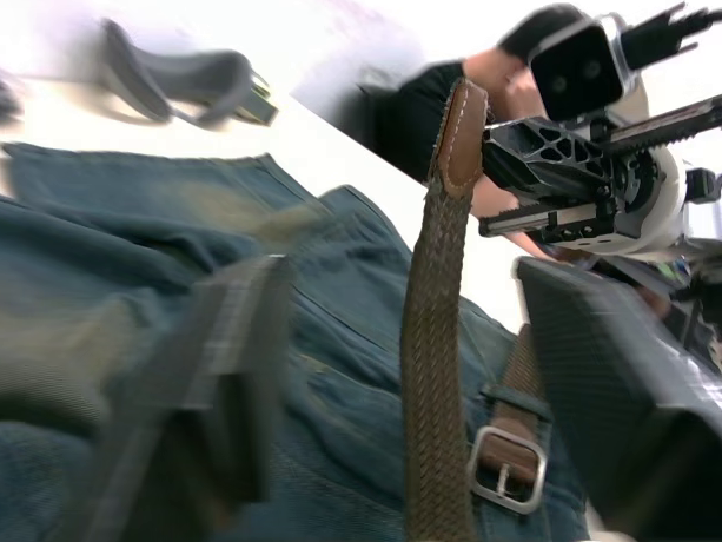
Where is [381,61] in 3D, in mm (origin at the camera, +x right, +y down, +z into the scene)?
(42, -439, 968)

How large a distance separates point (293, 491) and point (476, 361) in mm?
214

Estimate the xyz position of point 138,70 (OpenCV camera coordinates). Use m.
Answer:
(-0.253, -0.228, 0.521)

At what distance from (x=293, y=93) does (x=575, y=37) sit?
2.305ft

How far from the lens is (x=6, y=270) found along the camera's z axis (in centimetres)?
26.1

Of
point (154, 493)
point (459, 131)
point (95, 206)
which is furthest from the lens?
point (95, 206)

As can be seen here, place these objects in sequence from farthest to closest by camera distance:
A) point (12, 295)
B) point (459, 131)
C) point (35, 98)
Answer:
point (35, 98) → point (12, 295) → point (459, 131)

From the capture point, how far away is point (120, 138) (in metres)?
0.454

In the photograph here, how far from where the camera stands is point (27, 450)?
0.622ft

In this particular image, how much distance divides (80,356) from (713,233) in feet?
1.124

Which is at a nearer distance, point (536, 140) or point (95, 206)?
point (536, 140)

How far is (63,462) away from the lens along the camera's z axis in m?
0.192

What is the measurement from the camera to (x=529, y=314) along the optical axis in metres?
0.095

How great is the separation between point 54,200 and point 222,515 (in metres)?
0.340

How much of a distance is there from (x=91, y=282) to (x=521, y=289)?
0.879 feet

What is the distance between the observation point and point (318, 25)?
0.792 m

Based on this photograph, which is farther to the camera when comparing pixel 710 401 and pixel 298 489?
pixel 298 489

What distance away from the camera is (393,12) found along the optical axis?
0.911m

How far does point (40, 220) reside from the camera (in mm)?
300

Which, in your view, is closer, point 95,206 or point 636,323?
point 636,323

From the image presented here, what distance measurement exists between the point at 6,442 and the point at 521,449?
0.269 meters

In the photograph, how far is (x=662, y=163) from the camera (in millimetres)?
231

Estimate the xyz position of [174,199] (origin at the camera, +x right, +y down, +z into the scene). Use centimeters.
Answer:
(-16.1, -6.1, 39.9)
